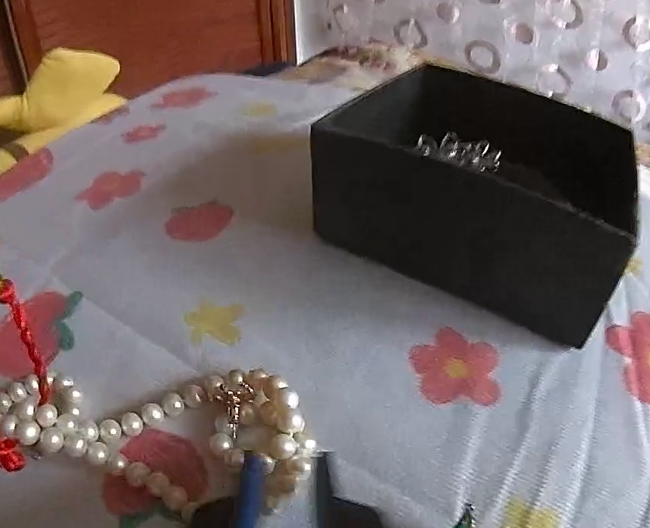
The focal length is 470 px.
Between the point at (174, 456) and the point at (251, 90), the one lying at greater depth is the point at (251, 90).
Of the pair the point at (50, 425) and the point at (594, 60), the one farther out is the point at (594, 60).
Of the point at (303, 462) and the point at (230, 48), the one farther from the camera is the point at (230, 48).
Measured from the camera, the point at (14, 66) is 665mm away.
